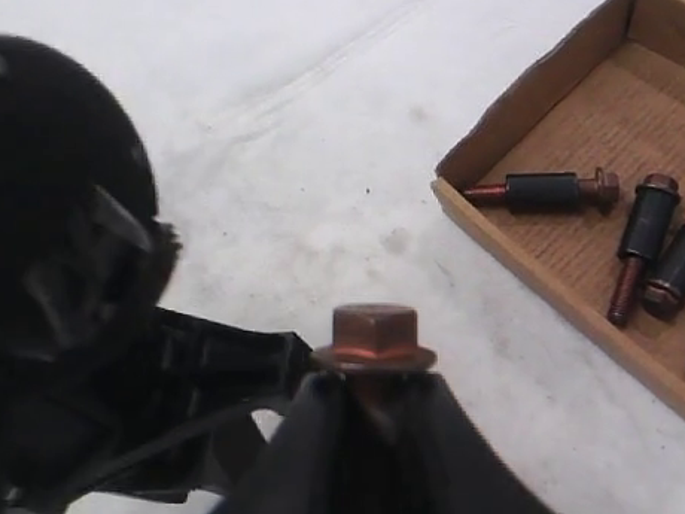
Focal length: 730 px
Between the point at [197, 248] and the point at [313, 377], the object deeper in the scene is the point at [197, 248].
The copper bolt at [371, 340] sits 11.0 centimeters from the camera.
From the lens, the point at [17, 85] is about 14.8 centimeters away.
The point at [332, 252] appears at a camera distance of 37.9 centimeters.
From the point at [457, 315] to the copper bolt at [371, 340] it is 24.9 centimeters.
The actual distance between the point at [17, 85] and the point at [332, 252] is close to 24.1 centimeters.
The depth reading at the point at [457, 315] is 35.3 centimeters.
